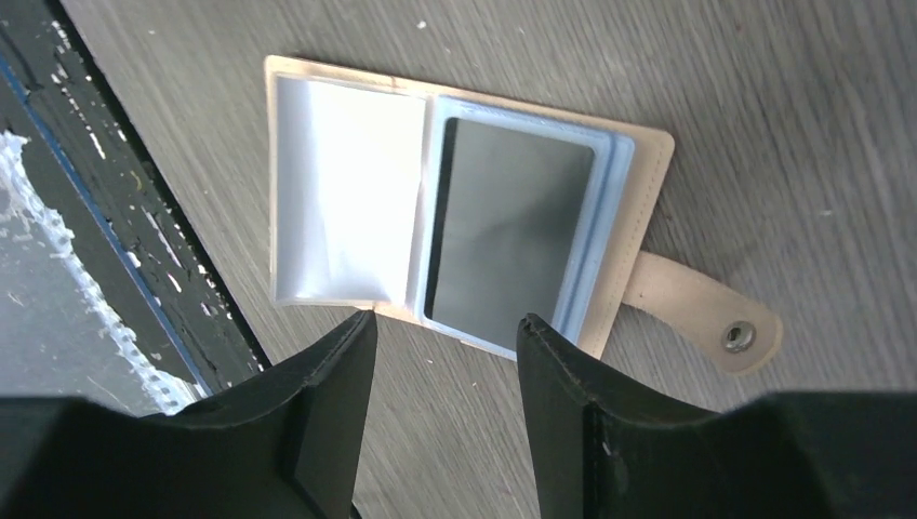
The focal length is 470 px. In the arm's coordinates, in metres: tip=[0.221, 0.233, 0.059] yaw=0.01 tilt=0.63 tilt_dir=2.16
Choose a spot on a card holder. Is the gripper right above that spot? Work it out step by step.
Card holder: pixel (415, 164)
Where the gripper would land: (482, 278)
Gap right in the picture ~ -0.029 m
Gap up in the picture ~ 0.042 m
Picture right, in the arm's axes = (cos(yaw), sin(yaw)) = (cos(0.01), sin(0.01)) = (1.000, 0.010)
Picture up, in the arm's axes = (-sin(yaw), cos(yaw)) = (-0.010, 1.000)
Move = gap right * picture right + gap up * picture up = -0.029 * (1.000, 0.010) + 0.042 * (-0.010, 1.000) = (-0.029, 0.042) m
New position = tip + move = (0.221, 0.233) + (-0.029, 0.042) = (0.192, 0.275) m
Distance to move = sqrt((-0.029)**2 + 0.042**2) = 0.051 m
Lined up (within 0.02 m)? 0.051 >= 0.02, so no
